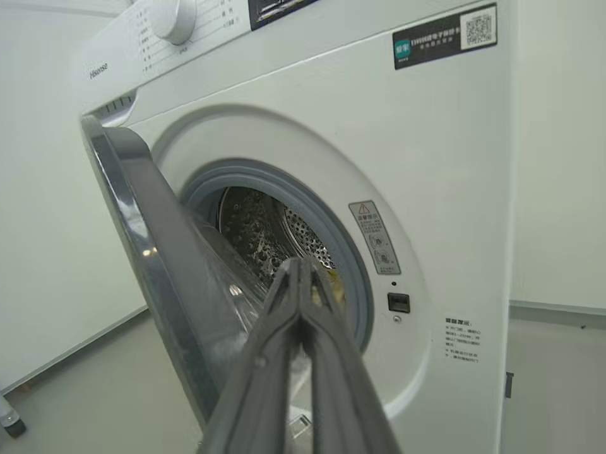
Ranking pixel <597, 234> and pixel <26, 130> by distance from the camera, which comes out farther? pixel <26, 130>
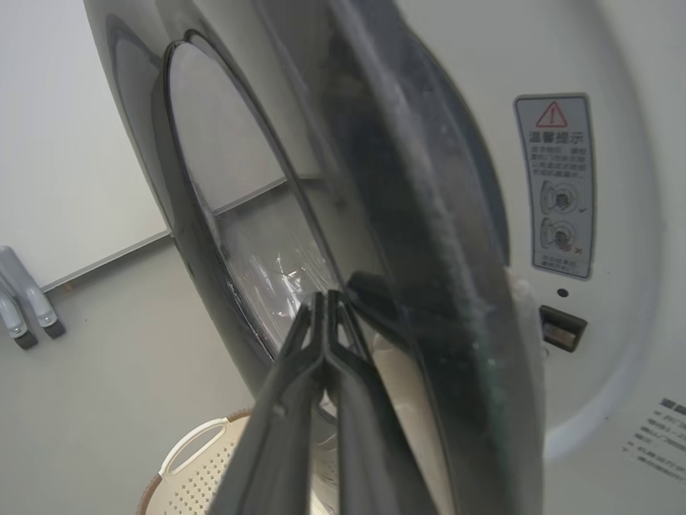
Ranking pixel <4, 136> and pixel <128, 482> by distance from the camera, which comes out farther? pixel <4, 136>
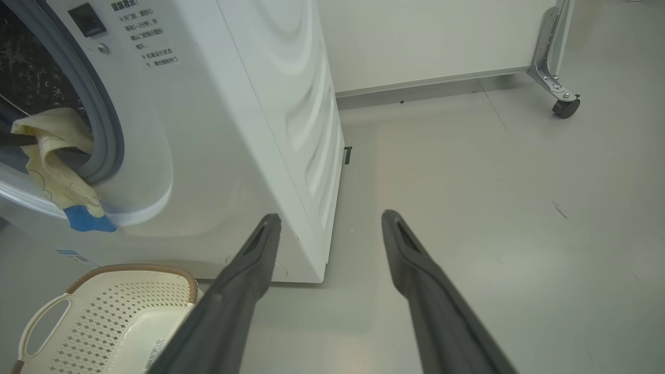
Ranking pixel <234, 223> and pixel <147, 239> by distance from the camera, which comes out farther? pixel <147, 239>
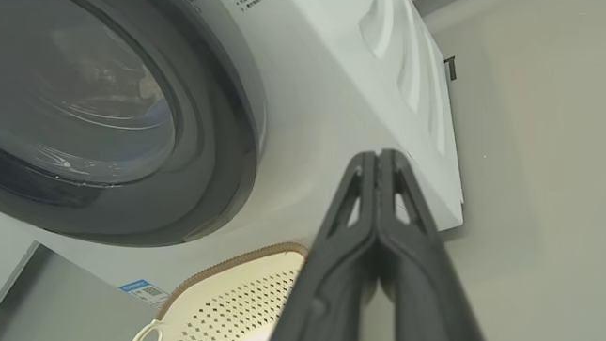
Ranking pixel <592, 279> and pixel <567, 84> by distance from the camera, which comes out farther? pixel <567, 84>
